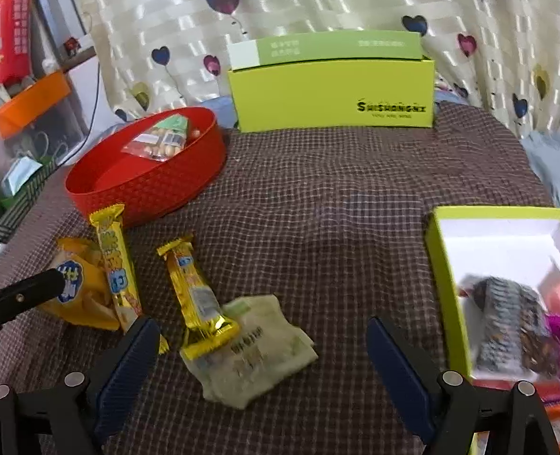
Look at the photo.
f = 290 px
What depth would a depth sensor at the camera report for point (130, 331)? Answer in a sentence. The estimated depth of point (130, 331) from the camera is 8.8 cm.
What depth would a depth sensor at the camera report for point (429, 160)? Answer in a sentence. The estimated depth of point (429, 160) from the camera is 27.4 cm.
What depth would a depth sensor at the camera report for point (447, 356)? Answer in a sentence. The estimated depth of point (447, 356) from the camera is 14.8 cm.
